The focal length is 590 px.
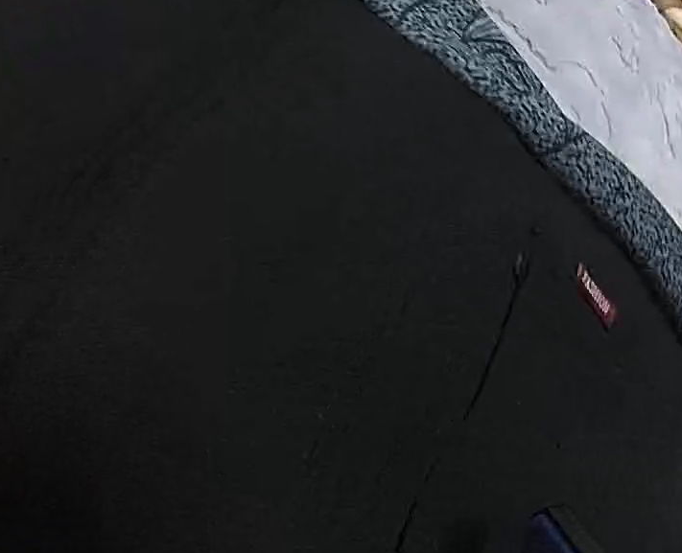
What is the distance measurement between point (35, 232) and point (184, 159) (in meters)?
0.035

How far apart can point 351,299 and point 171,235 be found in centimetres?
4.4

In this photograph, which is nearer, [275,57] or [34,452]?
[34,452]

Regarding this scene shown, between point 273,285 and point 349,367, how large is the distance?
0.084 ft

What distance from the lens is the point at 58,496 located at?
0.294ft

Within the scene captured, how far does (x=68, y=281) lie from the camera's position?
9.9 centimetres

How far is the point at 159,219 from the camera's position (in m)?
0.113

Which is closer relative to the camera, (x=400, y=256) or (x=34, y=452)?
(x=34, y=452)

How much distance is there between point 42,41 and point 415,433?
12.3cm

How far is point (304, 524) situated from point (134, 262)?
64 millimetres

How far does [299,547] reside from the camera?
115 millimetres

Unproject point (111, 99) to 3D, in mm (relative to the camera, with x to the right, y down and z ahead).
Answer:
(-46, -38, 112)

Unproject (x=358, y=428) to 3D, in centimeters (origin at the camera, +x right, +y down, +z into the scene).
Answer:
(0.4, 3.4, 13.0)

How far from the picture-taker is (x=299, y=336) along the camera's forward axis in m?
0.126

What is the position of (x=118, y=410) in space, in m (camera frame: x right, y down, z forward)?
(-0.040, 0.024, 0.099)

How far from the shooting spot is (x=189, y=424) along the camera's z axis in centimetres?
10.7

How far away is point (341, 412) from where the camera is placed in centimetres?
12.8

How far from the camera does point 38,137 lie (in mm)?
102

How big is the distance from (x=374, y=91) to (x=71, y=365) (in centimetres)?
10.7

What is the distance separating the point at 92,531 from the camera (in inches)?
3.61

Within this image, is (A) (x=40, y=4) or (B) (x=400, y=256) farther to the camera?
(B) (x=400, y=256)
